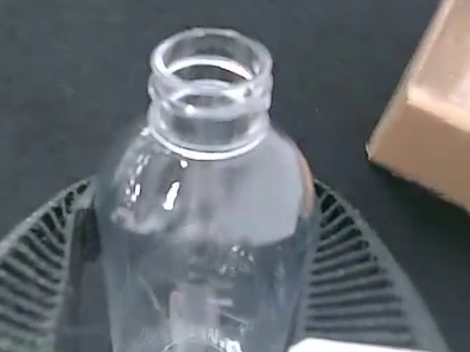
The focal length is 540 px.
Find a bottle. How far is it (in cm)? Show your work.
Location: (189, 237)
Edge pixels: (96, 216), (309, 216)
Span in the image = 309 - 96 = 213 px
True span ~ 4.6 cm
Distance = focal length * true span / span in the image = 540 * 4.6 / 213 = 11.7 cm
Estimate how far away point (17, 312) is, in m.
0.089
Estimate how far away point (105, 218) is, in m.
0.118
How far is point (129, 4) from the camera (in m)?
0.312
